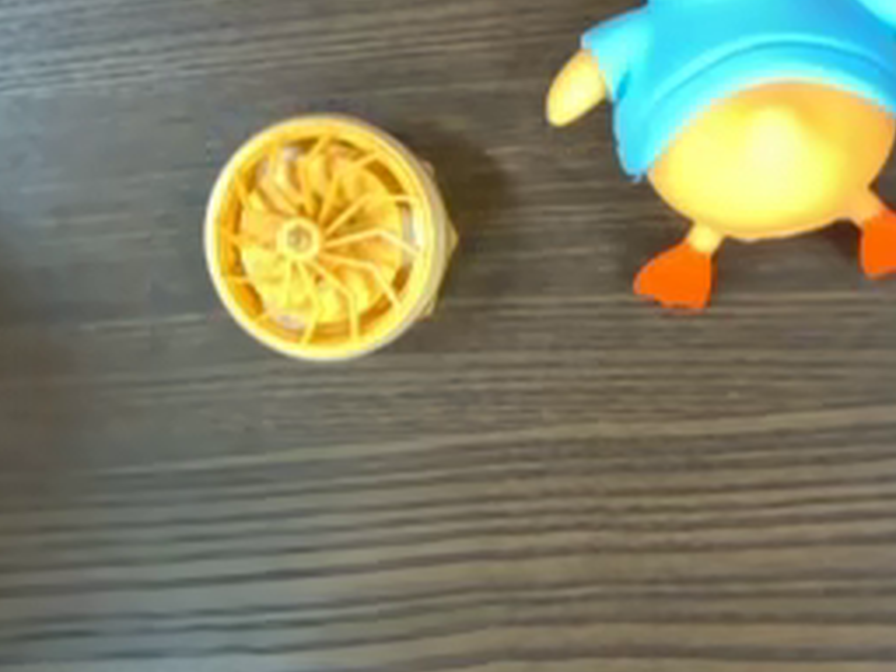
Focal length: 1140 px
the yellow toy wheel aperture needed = 5.2 cm
